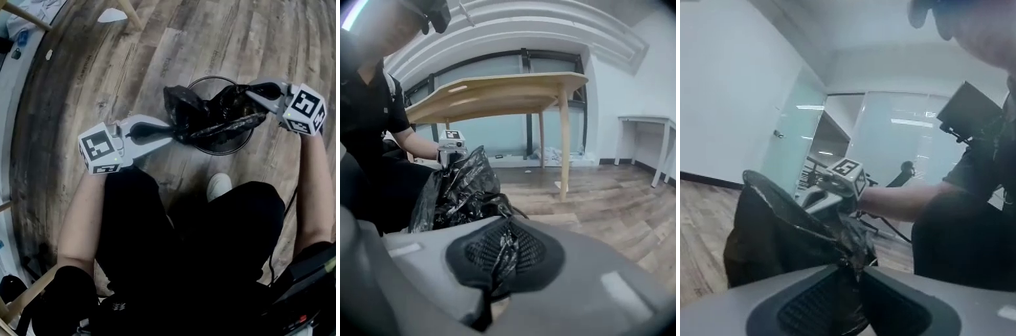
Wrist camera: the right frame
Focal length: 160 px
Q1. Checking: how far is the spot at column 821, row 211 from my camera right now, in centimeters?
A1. 30.7 cm

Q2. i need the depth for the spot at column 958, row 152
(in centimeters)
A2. 211.2 cm

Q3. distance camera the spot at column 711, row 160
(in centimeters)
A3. 168.9 cm

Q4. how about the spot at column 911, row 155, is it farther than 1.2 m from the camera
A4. yes

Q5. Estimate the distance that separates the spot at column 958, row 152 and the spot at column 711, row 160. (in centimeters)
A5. 344.2 cm

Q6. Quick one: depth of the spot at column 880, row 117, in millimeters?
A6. 2744 mm

